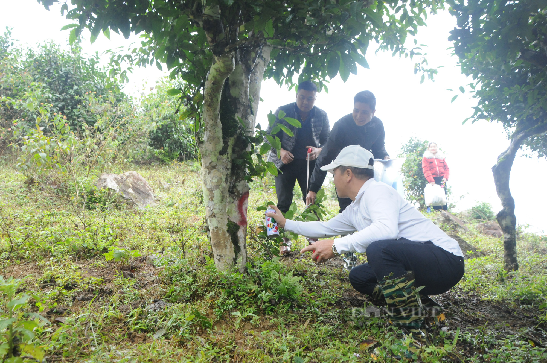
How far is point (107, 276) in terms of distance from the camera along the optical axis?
2494 millimetres

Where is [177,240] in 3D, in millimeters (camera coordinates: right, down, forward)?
(-1061, 660, 3348)

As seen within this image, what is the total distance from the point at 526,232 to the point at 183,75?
22.1 ft

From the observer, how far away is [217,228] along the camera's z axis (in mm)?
2396

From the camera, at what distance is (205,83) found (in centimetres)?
206

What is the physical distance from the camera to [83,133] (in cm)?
629

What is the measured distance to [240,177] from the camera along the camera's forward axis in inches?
98.7

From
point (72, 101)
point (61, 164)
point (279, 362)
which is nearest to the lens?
point (279, 362)

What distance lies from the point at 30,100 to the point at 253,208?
12.7 feet

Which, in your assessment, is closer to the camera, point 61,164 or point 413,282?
point 413,282

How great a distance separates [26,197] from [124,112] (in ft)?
16.0

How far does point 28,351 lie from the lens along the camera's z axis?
125 cm

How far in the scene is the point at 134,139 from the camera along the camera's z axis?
8633mm

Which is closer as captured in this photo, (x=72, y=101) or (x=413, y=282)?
(x=413, y=282)

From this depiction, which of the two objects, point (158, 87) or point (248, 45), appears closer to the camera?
point (248, 45)

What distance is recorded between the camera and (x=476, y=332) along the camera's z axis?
6.93 feet

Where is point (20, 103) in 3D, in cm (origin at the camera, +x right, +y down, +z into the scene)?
(-438, -136, 522)

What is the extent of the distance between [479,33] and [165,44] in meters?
2.16

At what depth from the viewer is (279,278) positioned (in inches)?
91.7

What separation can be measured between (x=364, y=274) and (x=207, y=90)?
5.90 ft

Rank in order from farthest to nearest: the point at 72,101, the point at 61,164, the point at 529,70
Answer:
1. the point at 72,101
2. the point at 61,164
3. the point at 529,70

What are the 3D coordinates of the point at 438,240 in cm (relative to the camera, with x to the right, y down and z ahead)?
(114, 41, 208)

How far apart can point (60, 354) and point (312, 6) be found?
7.23ft
